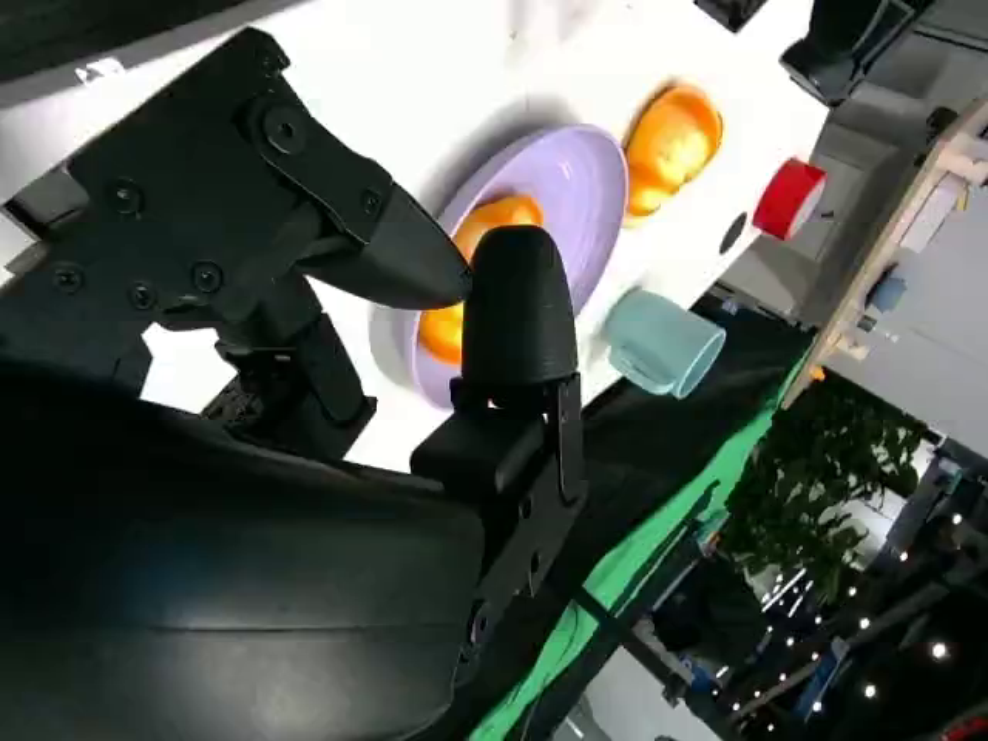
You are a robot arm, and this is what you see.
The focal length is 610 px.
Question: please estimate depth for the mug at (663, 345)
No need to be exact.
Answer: Looks like 0.55 m.

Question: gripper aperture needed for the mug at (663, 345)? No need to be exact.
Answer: Something like 0.11 m.

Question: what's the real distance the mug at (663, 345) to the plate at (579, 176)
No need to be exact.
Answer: Roughly 0.22 m in a straight line.

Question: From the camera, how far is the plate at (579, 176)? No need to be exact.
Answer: The camera is 0.38 m from the plate at (579, 176).

